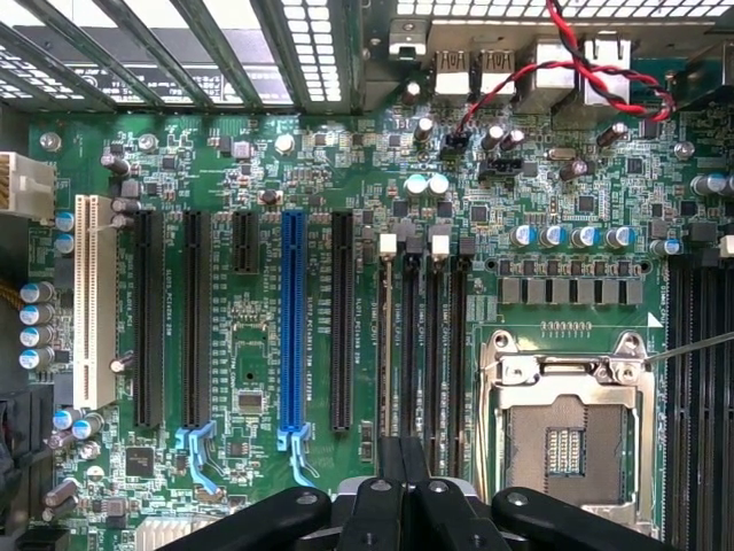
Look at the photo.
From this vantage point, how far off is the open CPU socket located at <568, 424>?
It's roughly 193 mm from the lens.
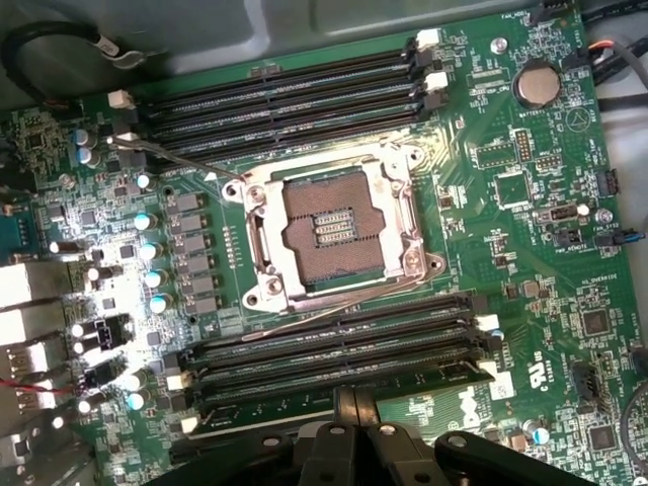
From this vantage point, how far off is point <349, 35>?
It's roughly 198 mm from the lens.
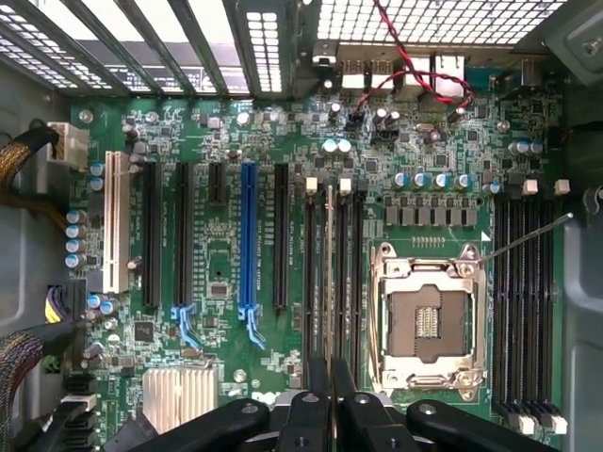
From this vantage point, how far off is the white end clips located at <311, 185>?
It's roughly 223 mm from the lens.
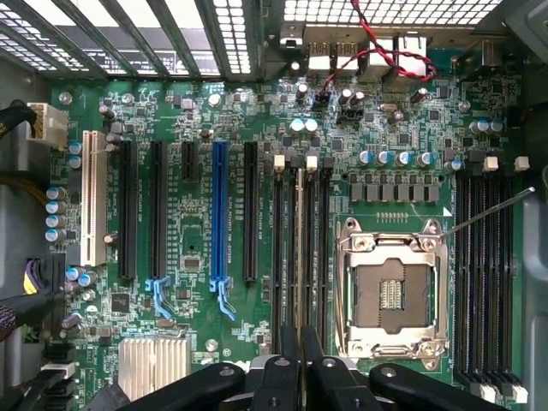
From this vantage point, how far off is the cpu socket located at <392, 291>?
It's roughly 229 mm from the lens.
